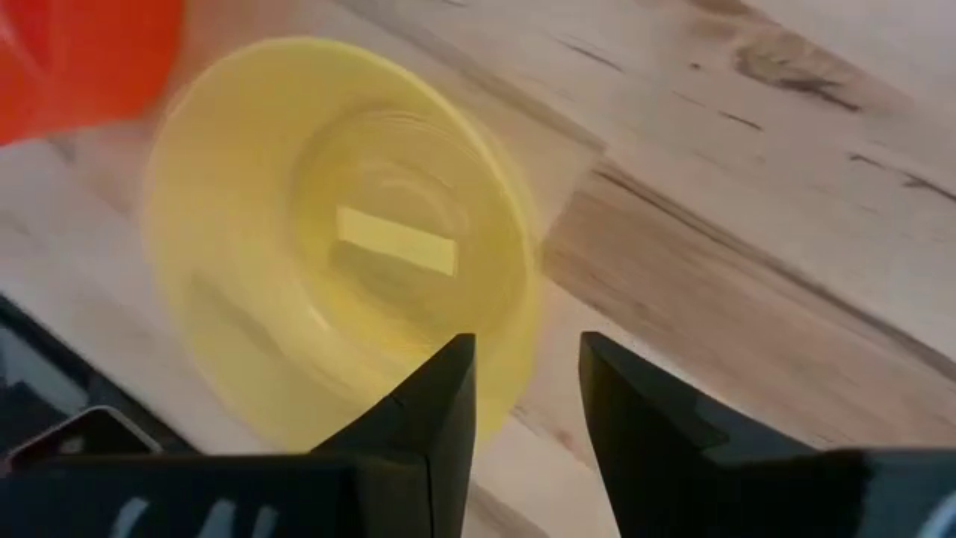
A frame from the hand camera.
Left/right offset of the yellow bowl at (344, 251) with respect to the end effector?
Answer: That's 62 millimetres to the left.
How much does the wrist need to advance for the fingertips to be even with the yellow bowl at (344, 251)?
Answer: 70 millimetres or so.
